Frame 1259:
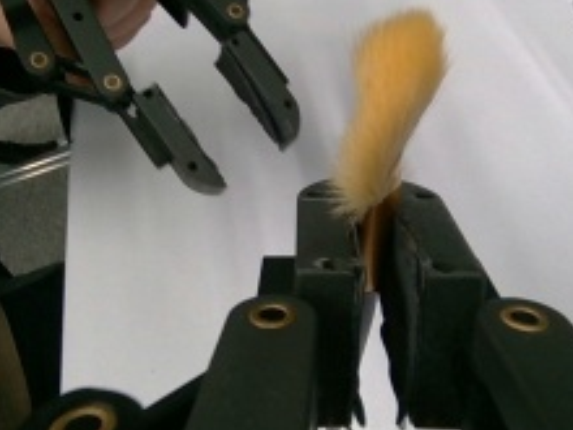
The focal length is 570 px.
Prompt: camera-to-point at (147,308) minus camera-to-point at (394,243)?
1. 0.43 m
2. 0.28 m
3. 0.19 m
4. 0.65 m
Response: 3

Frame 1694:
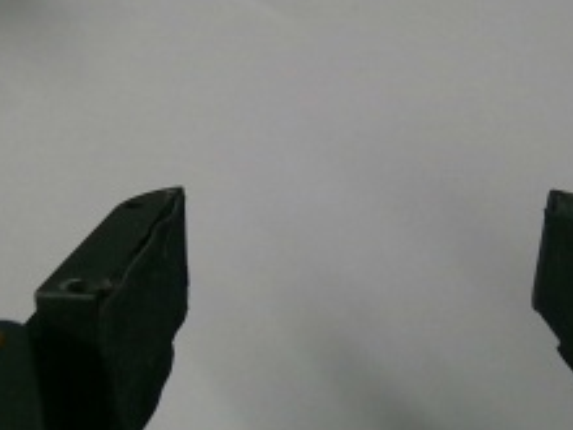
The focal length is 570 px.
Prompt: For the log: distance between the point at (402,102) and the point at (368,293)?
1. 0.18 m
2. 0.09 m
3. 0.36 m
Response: 2

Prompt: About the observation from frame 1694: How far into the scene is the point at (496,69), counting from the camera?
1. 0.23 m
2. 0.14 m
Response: 1

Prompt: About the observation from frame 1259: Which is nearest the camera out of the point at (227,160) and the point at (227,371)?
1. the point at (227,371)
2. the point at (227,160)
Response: 1

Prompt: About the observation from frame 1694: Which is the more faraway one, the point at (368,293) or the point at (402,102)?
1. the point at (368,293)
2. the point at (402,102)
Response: 2

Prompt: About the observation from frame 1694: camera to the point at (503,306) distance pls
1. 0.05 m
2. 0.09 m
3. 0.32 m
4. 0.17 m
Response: 4

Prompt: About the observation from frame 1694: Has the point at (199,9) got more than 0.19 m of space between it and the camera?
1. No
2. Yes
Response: 2

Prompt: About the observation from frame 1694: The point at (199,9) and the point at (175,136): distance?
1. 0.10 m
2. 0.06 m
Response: 1

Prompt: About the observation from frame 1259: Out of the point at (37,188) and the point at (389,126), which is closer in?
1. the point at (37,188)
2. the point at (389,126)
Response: 2

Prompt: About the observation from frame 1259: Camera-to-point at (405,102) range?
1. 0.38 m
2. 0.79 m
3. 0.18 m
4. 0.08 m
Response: 4

